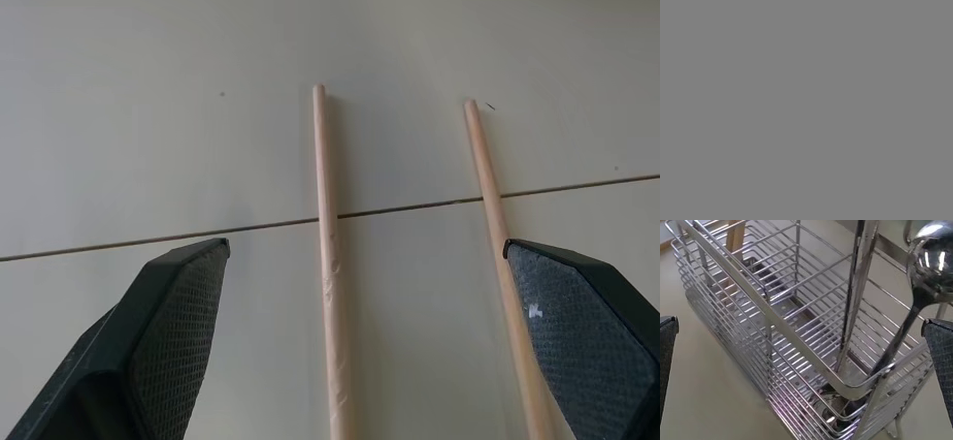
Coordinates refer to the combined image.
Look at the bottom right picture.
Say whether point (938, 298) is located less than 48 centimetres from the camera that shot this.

Yes.

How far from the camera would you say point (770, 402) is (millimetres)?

~290 millimetres.

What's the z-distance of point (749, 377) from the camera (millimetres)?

~306 millimetres.

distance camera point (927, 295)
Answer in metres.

~0.201 metres.

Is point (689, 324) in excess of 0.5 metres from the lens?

No.

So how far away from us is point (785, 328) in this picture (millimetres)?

~176 millimetres.

